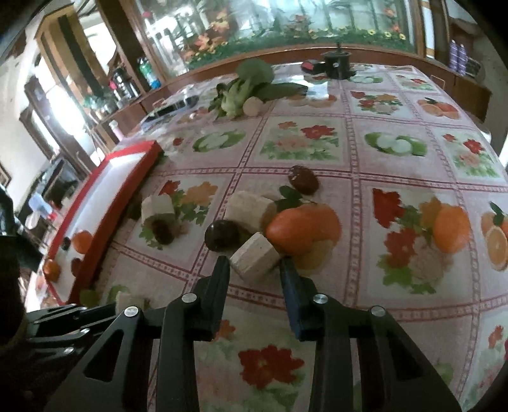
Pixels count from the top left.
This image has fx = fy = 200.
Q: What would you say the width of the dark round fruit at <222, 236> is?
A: 0.028 m
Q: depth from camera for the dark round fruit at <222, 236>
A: 0.144 m
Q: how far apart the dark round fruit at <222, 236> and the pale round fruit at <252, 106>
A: 0.220 m
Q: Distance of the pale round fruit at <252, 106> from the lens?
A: 0.269 m
